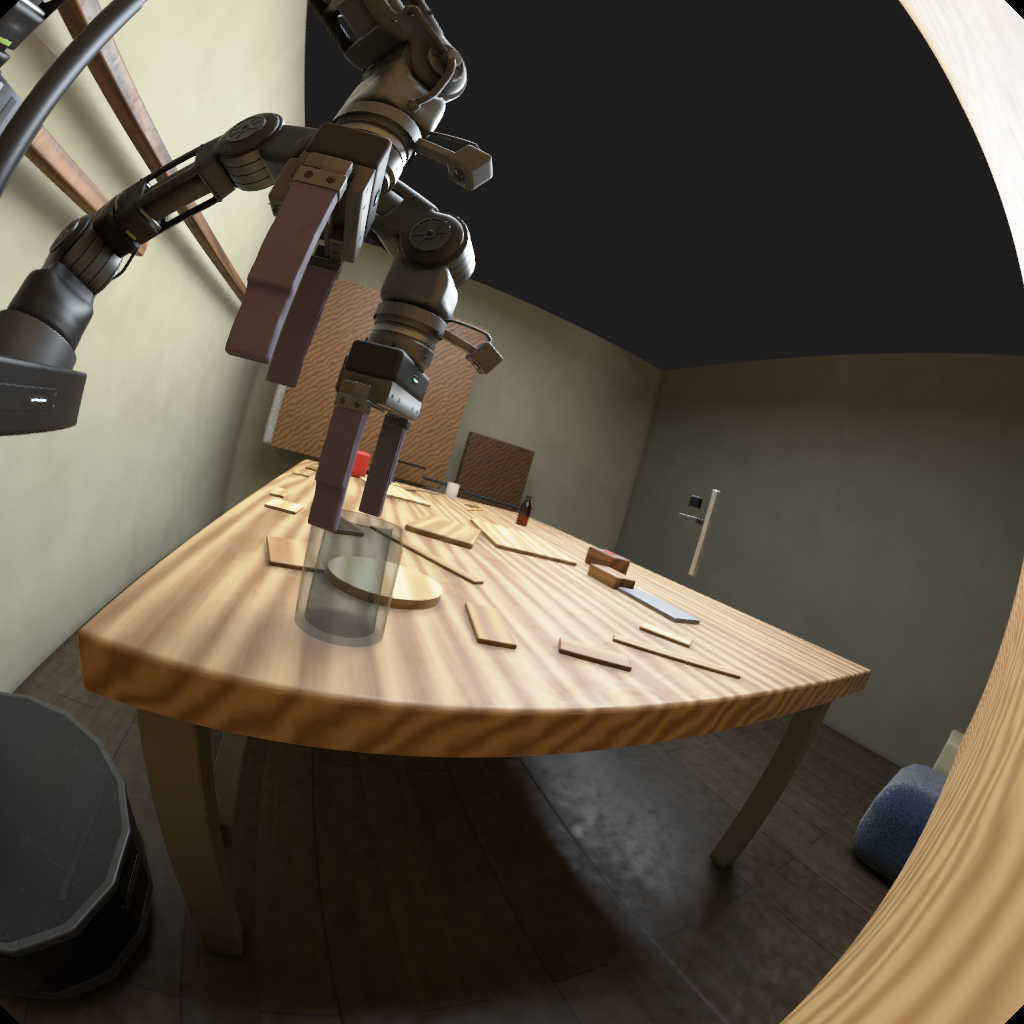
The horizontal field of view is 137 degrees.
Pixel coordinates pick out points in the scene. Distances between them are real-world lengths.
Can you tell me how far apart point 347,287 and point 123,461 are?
217.7cm

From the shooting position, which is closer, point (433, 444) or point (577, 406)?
point (433, 444)

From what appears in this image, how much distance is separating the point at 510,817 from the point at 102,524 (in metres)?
1.77

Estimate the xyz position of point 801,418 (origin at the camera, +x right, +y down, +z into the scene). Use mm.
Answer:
(2265, -732, 2770)

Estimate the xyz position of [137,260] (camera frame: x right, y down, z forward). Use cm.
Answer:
(-121.7, -81.7, 83.6)

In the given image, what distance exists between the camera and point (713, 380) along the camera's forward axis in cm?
372.6

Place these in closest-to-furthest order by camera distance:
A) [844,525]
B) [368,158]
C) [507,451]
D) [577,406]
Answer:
[368,158] → [844,525] → [507,451] → [577,406]

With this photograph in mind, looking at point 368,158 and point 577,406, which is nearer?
point 368,158

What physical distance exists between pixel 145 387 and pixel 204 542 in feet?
4.59

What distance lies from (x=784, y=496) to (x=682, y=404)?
1632 millimetres

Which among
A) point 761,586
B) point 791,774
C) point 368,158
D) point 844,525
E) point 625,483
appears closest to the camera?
point 368,158

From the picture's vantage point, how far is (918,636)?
5.406 ft

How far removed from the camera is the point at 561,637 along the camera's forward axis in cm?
56.7

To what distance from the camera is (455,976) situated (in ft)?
1.52

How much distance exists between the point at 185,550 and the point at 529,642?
1.536 ft

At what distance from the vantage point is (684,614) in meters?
0.92

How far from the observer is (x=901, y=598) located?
181.8 centimetres

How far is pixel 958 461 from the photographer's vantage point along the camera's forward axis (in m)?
1.57

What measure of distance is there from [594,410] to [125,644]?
14.086ft

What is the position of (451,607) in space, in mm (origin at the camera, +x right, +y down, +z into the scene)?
(-85, 134, 589)

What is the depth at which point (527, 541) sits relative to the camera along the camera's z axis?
56.39 inches

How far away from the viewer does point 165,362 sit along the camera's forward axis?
1.35 meters

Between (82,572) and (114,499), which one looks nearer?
(82,572)
